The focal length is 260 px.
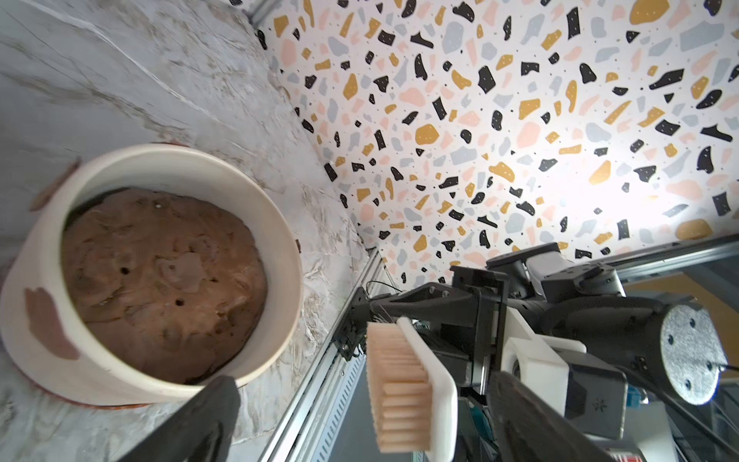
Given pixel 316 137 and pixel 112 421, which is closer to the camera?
pixel 112 421

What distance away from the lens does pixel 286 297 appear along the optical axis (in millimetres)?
307

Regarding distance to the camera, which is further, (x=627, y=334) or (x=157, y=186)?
(x=157, y=186)

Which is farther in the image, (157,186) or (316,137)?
(316,137)

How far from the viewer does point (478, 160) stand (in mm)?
725

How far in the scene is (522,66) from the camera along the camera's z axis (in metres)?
0.624

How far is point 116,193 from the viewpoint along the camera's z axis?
229 mm

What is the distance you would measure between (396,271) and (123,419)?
76.0cm

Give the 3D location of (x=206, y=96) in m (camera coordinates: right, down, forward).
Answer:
(-0.296, -0.251, 0.482)

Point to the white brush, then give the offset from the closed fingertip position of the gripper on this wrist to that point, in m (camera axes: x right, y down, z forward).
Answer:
(399,384), offset (0.014, 0.002, 0.007)

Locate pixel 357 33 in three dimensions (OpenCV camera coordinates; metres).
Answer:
(-0.020, -0.512, 0.682)

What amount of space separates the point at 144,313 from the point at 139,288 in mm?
21

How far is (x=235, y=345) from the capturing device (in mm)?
281

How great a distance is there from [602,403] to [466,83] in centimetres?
72.2

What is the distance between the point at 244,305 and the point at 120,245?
0.412ft

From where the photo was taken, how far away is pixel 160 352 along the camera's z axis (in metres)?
0.221

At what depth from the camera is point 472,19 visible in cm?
61.4

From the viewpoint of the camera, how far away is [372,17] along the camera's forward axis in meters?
0.661
